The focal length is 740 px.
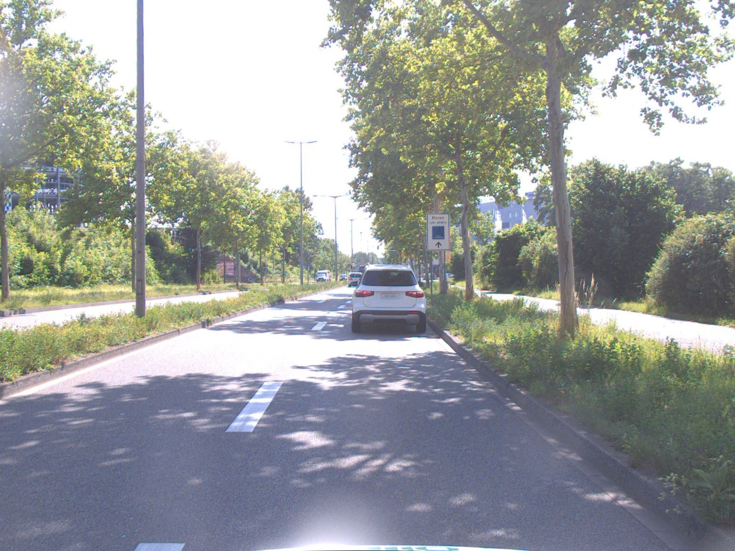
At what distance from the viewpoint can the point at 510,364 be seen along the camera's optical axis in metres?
9.93

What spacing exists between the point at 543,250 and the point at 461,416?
4053 centimetres

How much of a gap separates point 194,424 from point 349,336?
9429 mm

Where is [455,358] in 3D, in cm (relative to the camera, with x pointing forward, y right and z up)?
(1271, 151, -136)

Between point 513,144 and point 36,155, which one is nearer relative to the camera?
point 36,155

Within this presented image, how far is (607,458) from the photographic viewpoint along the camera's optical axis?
585cm

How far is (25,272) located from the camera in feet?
175

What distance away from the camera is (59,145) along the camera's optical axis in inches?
1144

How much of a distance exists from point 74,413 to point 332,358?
17.8 feet

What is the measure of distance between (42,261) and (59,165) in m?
24.7

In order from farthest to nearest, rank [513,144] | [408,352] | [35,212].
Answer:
[35,212], [513,144], [408,352]

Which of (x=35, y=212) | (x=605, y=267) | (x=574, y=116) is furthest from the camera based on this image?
(x=35, y=212)

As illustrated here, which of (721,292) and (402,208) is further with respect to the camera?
(402,208)

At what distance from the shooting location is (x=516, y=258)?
5874cm

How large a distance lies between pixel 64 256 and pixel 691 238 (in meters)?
48.3

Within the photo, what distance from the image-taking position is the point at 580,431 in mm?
6524

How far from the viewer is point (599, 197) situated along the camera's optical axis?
34.5 meters

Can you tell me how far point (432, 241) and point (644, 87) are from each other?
69.3 ft

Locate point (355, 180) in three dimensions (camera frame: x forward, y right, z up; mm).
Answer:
(42035, -701, 5161)

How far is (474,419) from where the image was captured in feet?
25.0

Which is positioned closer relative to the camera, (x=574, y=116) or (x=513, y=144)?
(x=574, y=116)

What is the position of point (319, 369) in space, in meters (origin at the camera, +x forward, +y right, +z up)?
(11.27, -0.73, -1.36)

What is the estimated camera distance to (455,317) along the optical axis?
17.3 meters
